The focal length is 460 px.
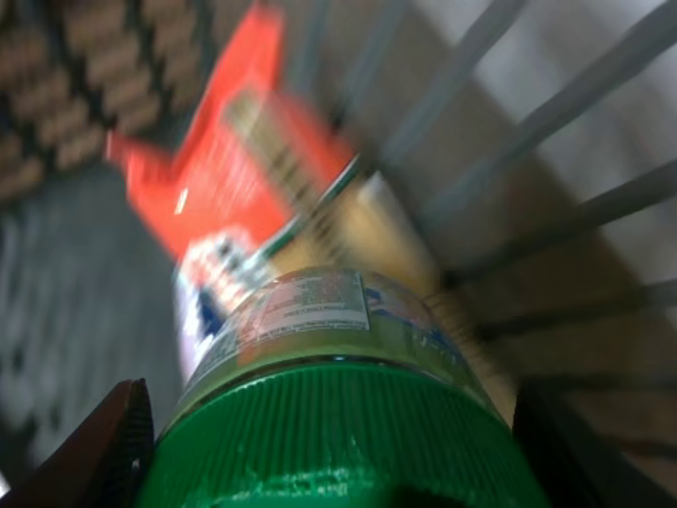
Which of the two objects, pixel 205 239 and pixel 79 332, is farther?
pixel 79 332

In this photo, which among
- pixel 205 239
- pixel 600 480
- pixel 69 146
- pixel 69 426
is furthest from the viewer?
pixel 69 146

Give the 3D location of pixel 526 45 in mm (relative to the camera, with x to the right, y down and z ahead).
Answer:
(70, -77, 167)

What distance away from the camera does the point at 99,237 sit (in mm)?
293

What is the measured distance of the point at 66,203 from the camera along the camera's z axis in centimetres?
29.6

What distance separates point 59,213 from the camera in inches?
11.57

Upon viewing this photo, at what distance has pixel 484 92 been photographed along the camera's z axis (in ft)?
0.62

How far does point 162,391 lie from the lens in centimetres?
28.0

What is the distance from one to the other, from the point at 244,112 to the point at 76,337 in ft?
0.62

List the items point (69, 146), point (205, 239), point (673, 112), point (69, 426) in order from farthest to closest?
point (69, 146) → point (69, 426) → point (205, 239) → point (673, 112)

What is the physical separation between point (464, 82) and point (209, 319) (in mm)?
146

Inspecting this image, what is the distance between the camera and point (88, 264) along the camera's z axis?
0.945 ft

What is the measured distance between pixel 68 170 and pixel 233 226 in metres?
0.18

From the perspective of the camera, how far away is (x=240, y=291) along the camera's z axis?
0.19 meters

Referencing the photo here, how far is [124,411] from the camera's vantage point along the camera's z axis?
3.05 inches

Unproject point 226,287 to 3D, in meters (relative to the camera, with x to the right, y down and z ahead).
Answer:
(-0.046, 0.013, 0.188)

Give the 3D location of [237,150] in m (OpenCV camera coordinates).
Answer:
(-0.039, -0.040, 0.179)

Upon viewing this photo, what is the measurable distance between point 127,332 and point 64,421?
59 millimetres

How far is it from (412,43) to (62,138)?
8.96 inches

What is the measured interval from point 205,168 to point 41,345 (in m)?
0.18

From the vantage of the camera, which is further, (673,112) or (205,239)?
(205,239)

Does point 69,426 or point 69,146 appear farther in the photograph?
point 69,146

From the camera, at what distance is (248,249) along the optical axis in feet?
0.61
